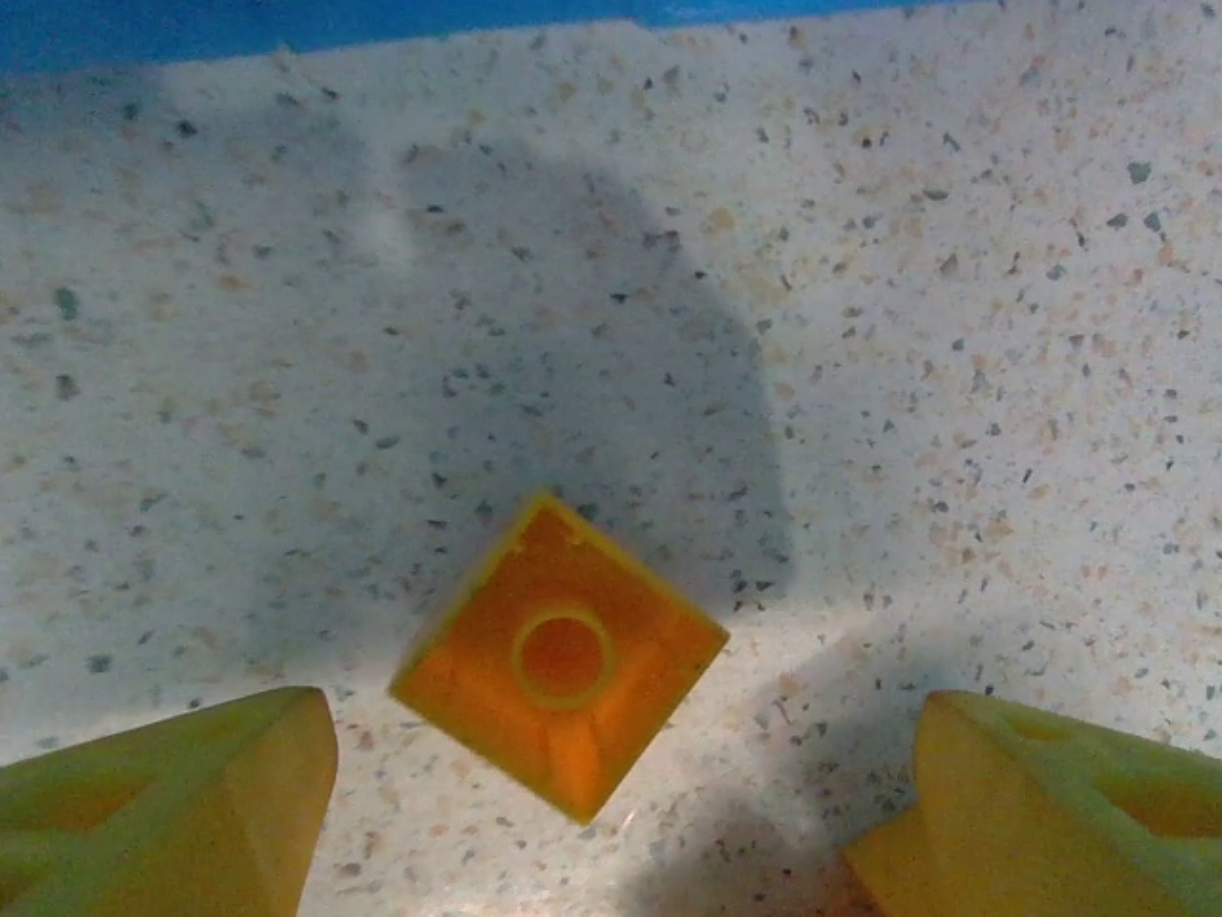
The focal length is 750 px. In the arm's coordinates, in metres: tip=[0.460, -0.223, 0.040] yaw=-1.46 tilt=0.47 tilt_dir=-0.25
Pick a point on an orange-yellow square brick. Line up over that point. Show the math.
Orange-yellow square brick: pixel (566, 654)
Where the gripper would land: (616, 720)
Gap right in the image ≈ -0.006 m
Gap up in the image ≈ 0.008 m
Image right, in the arm's axes = (cos(yaw), sin(yaw)) = (cos(-1.46), sin(-1.46)) = (0.111, -0.994)
Image up, in the arm's axes = (-sin(yaw), cos(yaw)) = (0.994, 0.111)
Move = gap right × image right + gap up × image up = -0.006 × (0.111, -0.994) + 0.008 × (0.994, 0.111) = (0.007, 0.007) m
Target = tip + move = (0.460, -0.223) + (0.007, 0.007) = (0.467, -0.216) m
Length of the move = √(0.007² + 0.007²) = 0.010 m
Lined up before the move (within 0.02 m)? 0.010 < 0.02, so yes
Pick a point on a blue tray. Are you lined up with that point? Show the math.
Blue tray: pixel (44, 33)
Where the gripper would land: (616, 720)
Gap right in the image ≈ -0.076 m
Gap up in the image ≈ 0.091 m
Image right, in the arm's axes = (cos(yaw), sin(yaw)) = (cos(-1.46), sin(-1.46)) = (0.111, -0.994)
Image up, in the arm's axes = (-sin(yaw), cos(yaw)) = (0.994, 0.111)
Move = gap right × image right + gap up × image up = -0.076 × (0.111, -0.994) + 0.091 × (0.994, 0.111) = (0.082, 0.086) m
Target = tip + move = (0.460, -0.223) + (0.082, 0.086) = (0.542, -0.137) m
Length of the move = √(0.082² + 0.086²) = 0.119 m
Lined up (within 0.02 m)? 0.119 ≥ 0.02, so no
